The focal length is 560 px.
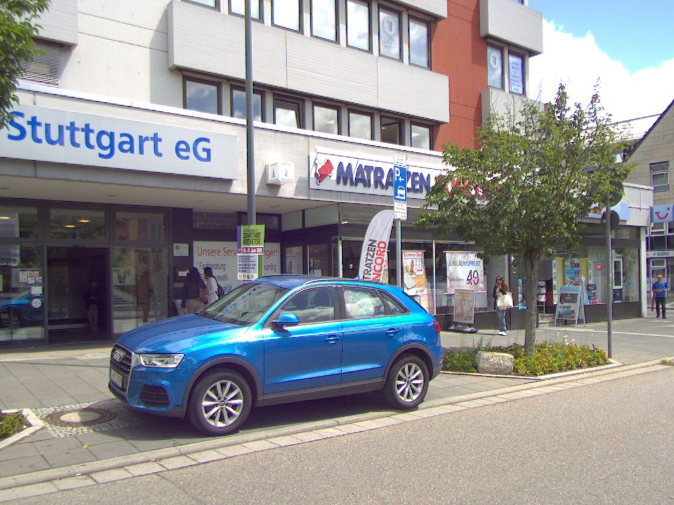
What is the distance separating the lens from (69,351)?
9365 mm

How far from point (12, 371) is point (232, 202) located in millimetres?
7518

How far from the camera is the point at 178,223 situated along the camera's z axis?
13873 millimetres

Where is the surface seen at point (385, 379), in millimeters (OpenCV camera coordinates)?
(576, 1517, 7091)

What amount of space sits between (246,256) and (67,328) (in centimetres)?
858

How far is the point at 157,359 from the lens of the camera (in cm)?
553

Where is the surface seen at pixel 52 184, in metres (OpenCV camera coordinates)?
(-5.63, -1.31, 10.59)

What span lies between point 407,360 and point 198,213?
10148 mm

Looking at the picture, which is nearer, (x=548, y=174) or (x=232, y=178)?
(x=548, y=174)

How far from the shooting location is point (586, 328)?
1744 cm

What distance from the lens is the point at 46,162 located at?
942 cm

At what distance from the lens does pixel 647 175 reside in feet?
155

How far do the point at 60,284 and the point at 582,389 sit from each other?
14237mm

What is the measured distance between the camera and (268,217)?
645 inches

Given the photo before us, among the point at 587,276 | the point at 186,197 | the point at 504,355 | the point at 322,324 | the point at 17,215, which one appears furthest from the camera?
the point at 587,276

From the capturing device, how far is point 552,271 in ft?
70.6

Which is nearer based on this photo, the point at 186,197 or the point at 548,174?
the point at 548,174

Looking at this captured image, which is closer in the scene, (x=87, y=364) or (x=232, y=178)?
(x=87, y=364)

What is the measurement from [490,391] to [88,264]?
13.1m

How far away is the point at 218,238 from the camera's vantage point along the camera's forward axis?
14.6 meters

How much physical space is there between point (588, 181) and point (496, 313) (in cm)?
547

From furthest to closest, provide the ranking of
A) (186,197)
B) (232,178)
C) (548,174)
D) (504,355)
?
(186,197), (232,178), (548,174), (504,355)

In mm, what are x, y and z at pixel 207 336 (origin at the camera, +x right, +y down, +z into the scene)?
(-1330, 826, 5618)
